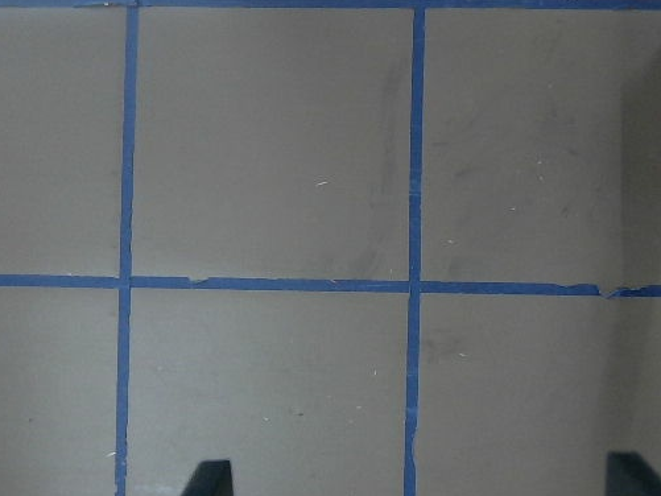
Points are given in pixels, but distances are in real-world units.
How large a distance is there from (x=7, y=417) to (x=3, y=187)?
0.194 m

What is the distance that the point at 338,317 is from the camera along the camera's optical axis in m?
0.509

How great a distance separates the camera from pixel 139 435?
1.718 feet

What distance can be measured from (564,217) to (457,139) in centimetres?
10.9

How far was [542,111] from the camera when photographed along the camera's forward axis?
49.3 centimetres

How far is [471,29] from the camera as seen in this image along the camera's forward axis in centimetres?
49.7

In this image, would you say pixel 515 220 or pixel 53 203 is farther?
pixel 53 203

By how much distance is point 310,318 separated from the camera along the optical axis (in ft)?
1.676

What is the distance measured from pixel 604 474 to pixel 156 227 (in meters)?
0.424

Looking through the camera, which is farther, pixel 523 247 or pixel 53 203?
pixel 53 203

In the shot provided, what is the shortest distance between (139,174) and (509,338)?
33.7cm

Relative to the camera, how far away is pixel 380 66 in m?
0.505

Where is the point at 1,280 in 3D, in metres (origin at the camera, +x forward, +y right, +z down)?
(0.533, -0.276, 0.027)

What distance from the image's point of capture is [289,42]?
1.676ft

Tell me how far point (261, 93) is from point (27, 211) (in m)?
0.222

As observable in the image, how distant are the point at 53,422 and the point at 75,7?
0.350m

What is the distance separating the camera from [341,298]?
0.509 meters

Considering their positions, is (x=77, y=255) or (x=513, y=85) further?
(x=77, y=255)

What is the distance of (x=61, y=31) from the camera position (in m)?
0.528

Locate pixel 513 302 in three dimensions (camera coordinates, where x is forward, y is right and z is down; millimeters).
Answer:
(496, 151, 45)

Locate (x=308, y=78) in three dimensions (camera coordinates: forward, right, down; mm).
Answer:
(510, -18, -140)
